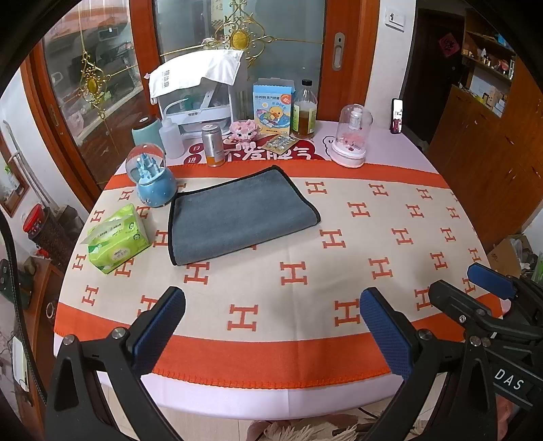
Which one is more in the foreground, the metal can or point (273, 127)?
=> the metal can
Locate a pink toy with one point.
=> (244, 131)
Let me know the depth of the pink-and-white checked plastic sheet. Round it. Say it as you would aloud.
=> no pink-and-white checked plastic sheet in view
Does this frame include the green tissue pack? Answer yes or no.
=> yes
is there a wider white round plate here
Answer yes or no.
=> no
Is there a pink dome in this image? Answer yes or no.
=> yes
I'm trying to figure out if point (296, 73) or point (242, 355) is closer to the camera. Which?
=> point (242, 355)
